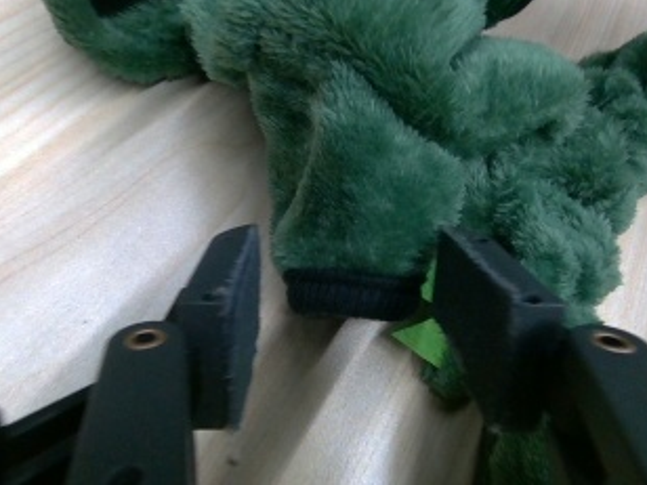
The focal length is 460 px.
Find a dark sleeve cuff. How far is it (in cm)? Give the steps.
Pixel: (337, 292)
Opposite edges: (289, 289), (419, 299)
Size in pixels = sqrt((419 - 289)^2 + (299 - 289)^2) = 130 px
Real size: about 2.8 cm
Depth = focal length * real size / size in pixels = 460 * 2.8 / 130 = 9.9 cm
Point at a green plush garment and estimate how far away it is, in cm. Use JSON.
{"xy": [437, 124], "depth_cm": 10.3}
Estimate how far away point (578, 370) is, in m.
0.06
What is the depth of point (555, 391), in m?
0.07
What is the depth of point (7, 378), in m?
0.11
